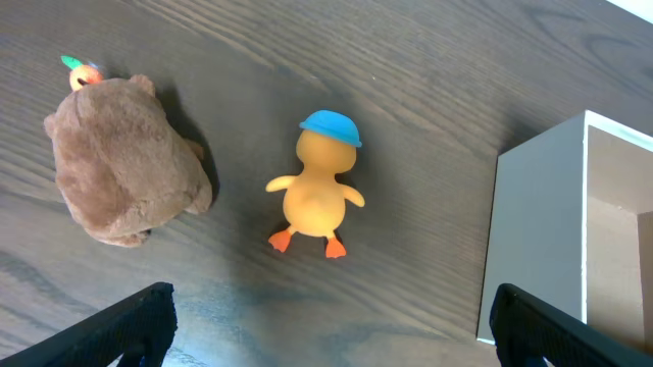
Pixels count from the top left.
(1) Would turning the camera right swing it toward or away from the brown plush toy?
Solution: Away from.
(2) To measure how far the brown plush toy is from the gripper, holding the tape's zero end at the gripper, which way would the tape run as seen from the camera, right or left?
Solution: Left.
